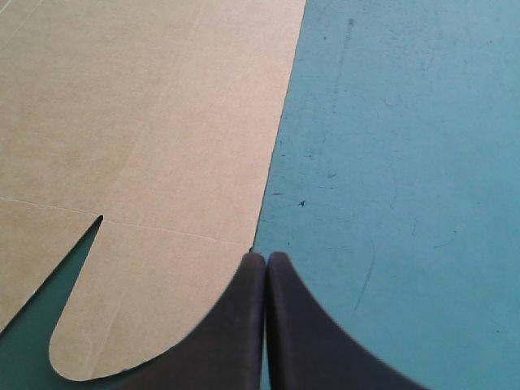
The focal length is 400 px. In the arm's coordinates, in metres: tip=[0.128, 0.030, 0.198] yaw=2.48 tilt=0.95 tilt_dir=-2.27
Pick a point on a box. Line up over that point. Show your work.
Box: pixel (137, 129)
Where the gripper would land: (248, 356)
Error right in the image ~ -0.089 m
Error up in the image ~ 0.158 m
Image right, in the arm's axes = (cos(yaw), sin(yaw)) = (cos(2.48), sin(2.48)) = (-0.789, 0.614)
Image up, in the arm's axes = (-sin(yaw), cos(yaw)) = (-0.614, -0.789)
Move = error right * image right + error up * image up = -0.089 * (-0.789, 0.614) + 0.158 * (-0.614, -0.789) = (-0.027, -0.179) m
Target = tip + move = (0.128, 0.030) + (-0.027, -0.179) = (0.101, -0.149) m
Length of the move = sqrt((-0.027)**2 + (-0.179)**2) = 0.181 m
Lined up already (within 0.02 m)? 0.181 >= 0.02, so no
